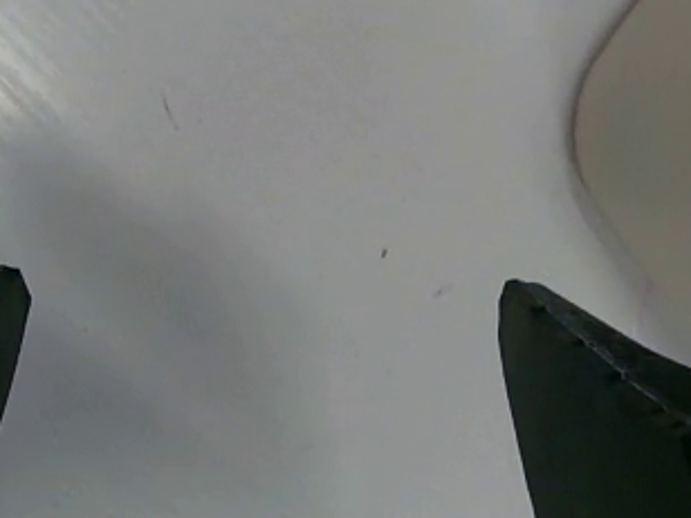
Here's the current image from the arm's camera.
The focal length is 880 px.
Q1. Which is closer to the camera if you compare point column 622, row 411 and point column 5, row 99?
A1. point column 622, row 411

Q2. Compute the depth of point column 288, row 66 in camera coordinates. Report lengths in cm.
A2. 27.1

Q3. Is point column 63, row 467 nearer to the point the photo was taken from than point column 371, row 492?
A3. Yes.

Q4. Please tell me the depth of point column 140, row 292 as seen from the camera. Report lengths in cm.
A4. 26.1

Q5. Estimate how far from the lens point column 362, row 321 is. Report lengths in cm.
A5. 30.0

